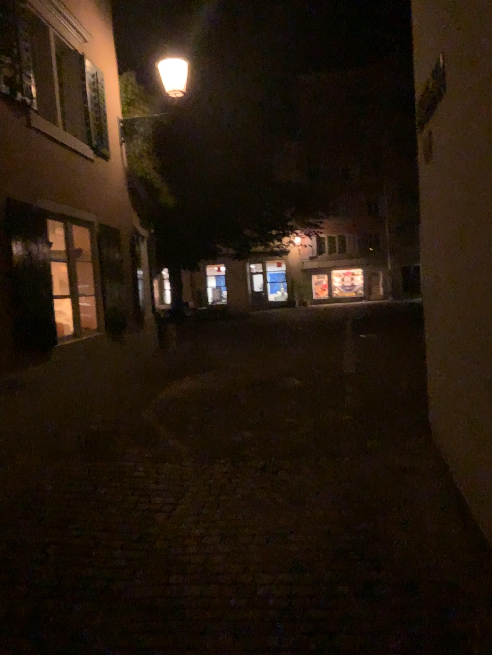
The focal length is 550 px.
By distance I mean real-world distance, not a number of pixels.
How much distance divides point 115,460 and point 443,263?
2981mm

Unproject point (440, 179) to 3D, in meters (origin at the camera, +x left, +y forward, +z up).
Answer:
(-1.04, 2.92, 0.75)

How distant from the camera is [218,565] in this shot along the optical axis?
2854 mm

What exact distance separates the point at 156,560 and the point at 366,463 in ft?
5.78

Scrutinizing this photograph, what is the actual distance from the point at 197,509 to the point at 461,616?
176 cm

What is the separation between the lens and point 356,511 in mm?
3271

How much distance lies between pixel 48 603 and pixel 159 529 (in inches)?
32.1

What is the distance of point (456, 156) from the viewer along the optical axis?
2.70 meters

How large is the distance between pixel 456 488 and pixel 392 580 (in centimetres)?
85

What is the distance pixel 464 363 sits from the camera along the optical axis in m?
2.99

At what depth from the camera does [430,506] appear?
3.22 metres

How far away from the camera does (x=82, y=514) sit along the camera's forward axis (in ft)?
11.8

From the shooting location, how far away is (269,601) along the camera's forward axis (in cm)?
251

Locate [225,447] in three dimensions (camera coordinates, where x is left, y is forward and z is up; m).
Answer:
(0.17, 4.72, -1.10)

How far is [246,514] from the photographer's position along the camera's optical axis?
11.2ft

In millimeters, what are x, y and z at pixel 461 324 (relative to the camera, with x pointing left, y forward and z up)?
(-1180, 2996, -25)

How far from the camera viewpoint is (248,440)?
489 cm
